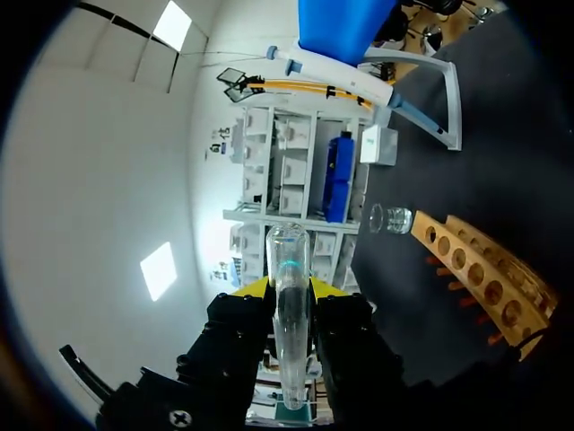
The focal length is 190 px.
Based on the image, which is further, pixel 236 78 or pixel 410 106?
pixel 236 78

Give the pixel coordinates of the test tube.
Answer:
(289, 270)

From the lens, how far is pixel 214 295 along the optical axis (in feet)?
10.059

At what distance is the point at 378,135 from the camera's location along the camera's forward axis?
428 millimetres

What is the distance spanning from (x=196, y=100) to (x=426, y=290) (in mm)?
2981

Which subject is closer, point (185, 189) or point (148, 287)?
point (148, 287)

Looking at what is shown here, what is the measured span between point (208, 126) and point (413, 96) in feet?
8.285

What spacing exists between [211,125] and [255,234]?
1.580 metres

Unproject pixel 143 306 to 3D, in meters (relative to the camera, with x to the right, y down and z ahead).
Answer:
(-1.768, 1.151, 1.525)

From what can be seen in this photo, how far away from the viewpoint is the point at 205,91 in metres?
2.079

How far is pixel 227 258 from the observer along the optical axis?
2779 millimetres

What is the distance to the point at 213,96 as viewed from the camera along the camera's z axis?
2.102 meters

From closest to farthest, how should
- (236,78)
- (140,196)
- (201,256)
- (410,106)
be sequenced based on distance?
(410,106) → (236,78) → (140,196) → (201,256)

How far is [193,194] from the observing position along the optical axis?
2517 mm

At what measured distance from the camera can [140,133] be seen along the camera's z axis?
1358 mm

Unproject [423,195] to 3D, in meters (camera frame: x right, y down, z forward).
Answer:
(0.269, -0.031, 0.314)

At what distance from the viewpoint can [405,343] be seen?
0.264 m

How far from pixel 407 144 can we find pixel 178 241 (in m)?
2.853

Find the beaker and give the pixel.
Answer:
(392, 218)
